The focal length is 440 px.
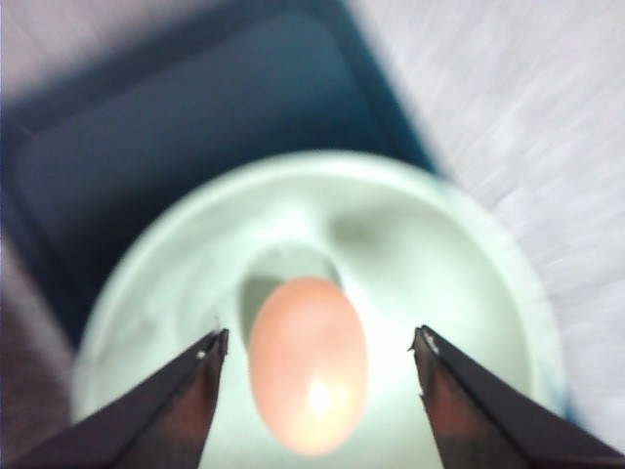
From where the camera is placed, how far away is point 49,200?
6.94 inches

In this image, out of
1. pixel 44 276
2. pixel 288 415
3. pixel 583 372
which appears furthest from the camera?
pixel 583 372

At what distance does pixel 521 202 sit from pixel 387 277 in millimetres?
77

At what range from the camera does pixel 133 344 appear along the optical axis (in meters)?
0.14

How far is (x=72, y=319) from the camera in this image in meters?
0.17

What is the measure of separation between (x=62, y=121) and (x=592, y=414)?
26.2 cm

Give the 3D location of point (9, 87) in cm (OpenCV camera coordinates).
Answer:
(-12.7, -5.9, 17.8)

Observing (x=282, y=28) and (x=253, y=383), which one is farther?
(x=282, y=28)

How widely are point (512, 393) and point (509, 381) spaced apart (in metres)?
0.07

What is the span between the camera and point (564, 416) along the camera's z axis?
0.20 meters

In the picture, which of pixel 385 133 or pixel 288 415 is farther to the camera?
pixel 385 133

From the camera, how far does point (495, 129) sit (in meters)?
0.21

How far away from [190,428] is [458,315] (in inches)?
4.01

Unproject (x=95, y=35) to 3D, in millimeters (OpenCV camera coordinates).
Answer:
(-95, -82, 185)

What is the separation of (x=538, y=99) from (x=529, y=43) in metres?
0.03

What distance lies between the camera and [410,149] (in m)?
0.20

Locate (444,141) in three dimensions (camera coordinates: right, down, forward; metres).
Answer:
(0.055, -0.042, 0.203)

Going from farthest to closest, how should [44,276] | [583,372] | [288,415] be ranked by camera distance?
[583,372]
[44,276]
[288,415]

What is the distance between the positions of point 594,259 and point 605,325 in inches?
1.23

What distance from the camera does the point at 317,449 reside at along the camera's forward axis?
155mm

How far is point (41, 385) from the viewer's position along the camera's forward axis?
17.2 centimetres

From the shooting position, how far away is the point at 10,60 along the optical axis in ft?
0.59

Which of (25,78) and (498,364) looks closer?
(498,364)
